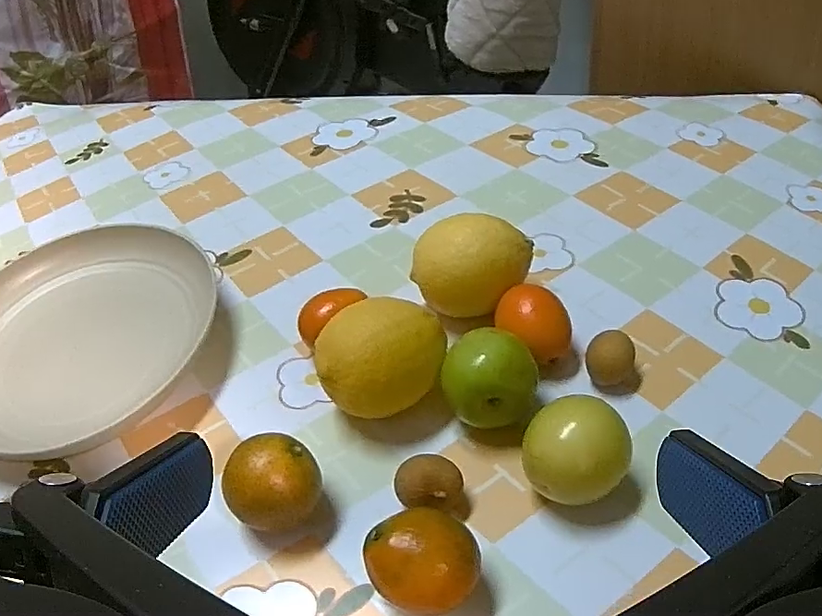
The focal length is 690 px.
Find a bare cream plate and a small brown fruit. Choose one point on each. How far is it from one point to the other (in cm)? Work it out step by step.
Bare cream plate: pixel (78, 336), depth ~ 39.1 cm
Small brown fruit: pixel (612, 353), depth ~ 33.5 cm
Offset across the image ~ 31.3 cm
Depth offset = 39.1 - 33.5 = 5.6 cm
Total distance = sqrt(offset across the image**2 + depth offset**2) = sqrt(31.3**2 + 5.6**2) = 31.8 cm
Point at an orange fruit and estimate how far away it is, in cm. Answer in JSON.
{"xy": [422, 561], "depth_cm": 23.9}
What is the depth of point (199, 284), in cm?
40.4
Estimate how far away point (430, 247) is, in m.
0.37
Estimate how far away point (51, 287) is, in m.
0.42
